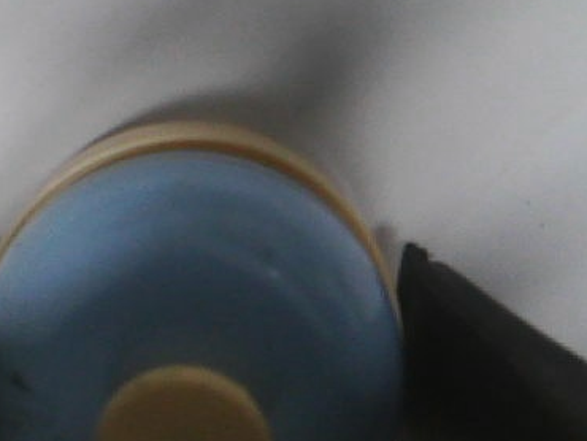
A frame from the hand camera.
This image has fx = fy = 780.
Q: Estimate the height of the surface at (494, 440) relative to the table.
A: ~47 mm
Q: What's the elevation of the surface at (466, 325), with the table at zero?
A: ~42 mm
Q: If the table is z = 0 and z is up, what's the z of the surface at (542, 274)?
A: ~0 mm
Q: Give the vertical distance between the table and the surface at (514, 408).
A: ~51 mm
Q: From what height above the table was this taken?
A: ~133 mm
